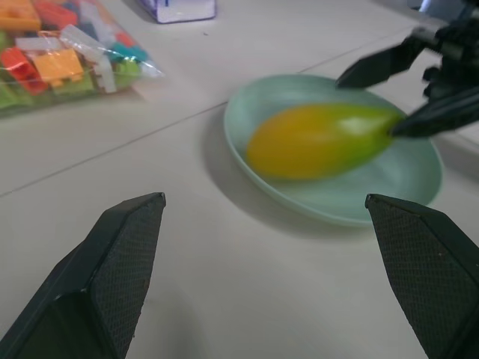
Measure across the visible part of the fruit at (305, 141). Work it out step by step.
Real size ≈ 10.1 cm
Edges: (249, 141), (390, 141)
Apparent size = 390 - 249 = 141 px
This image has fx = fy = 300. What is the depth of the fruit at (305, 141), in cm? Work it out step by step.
Distance from the camera = focal length × real size / apparent size = 300 × 10.1 / 141 = 21.5 cm
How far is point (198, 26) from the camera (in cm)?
42.6
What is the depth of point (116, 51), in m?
0.255
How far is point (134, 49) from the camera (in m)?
0.263
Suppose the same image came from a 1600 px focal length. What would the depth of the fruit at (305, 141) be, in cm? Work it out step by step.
Distance from the camera = focal length × real size / apparent size = 1600 × 10.1 / 141 = 114.6 cm
